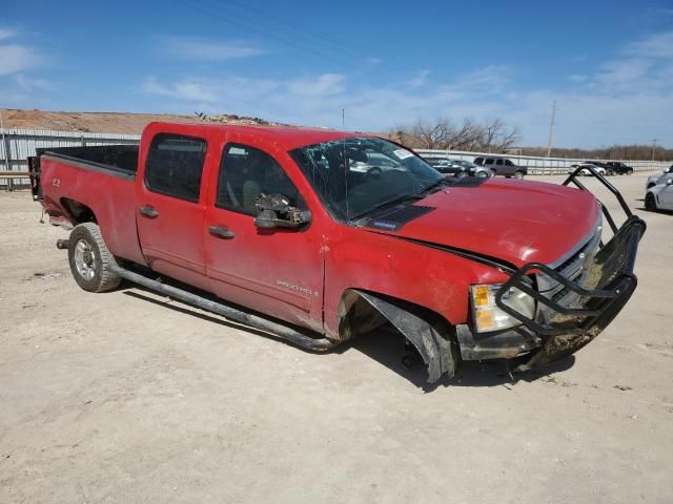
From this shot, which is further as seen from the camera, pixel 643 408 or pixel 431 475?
pixel 643 408

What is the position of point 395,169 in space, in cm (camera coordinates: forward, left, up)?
(443, -51, 71)

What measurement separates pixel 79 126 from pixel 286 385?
194 ft

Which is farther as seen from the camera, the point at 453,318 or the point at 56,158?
the point at 56,158

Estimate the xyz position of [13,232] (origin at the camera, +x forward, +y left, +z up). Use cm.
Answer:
(952, 597, 36)

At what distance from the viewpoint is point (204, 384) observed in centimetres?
372

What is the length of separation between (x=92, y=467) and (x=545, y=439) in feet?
8.41

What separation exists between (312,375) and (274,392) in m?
0.36

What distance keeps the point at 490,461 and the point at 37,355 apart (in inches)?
140

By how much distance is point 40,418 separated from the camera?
3.27m

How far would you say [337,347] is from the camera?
4.34m

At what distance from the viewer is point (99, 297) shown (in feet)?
18.7

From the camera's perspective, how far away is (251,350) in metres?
4.28

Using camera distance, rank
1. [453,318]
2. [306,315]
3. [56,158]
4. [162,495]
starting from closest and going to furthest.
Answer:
1. [162,495]
2. [453,318]
3. [306,315]
4. [56,158]

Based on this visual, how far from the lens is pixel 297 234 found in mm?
3670

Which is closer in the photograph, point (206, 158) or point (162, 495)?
point (162, 495)

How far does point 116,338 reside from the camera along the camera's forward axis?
4562 mm

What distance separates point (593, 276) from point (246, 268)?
2647 mm

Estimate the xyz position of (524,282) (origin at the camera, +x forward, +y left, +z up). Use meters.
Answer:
(2.88, -1.05, -0.17)

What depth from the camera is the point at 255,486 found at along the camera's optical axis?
2.65 metres

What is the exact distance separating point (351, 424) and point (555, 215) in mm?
1941

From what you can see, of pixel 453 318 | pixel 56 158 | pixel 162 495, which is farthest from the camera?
pixel 56 158

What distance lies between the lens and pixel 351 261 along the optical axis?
3.41 metres
